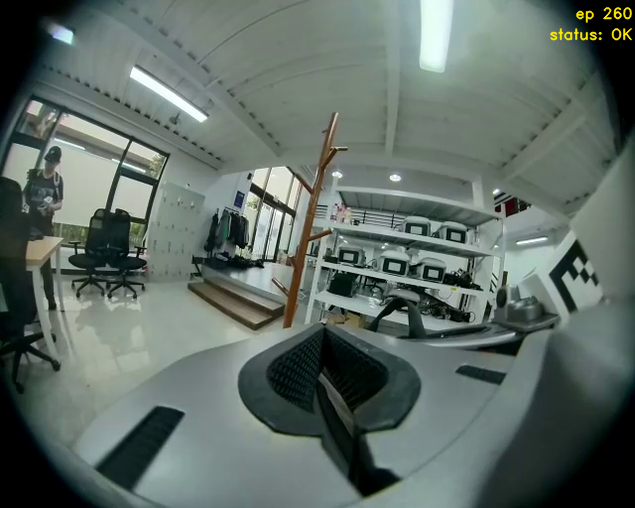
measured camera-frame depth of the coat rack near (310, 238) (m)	0.5
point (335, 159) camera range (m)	2.1
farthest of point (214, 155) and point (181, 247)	point (214, 155)
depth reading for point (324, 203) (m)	7.6
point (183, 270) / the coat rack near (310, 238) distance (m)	3.3
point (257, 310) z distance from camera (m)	2.0
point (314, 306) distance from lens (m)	2.1
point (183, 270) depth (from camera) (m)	2.4
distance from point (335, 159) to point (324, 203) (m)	5.6
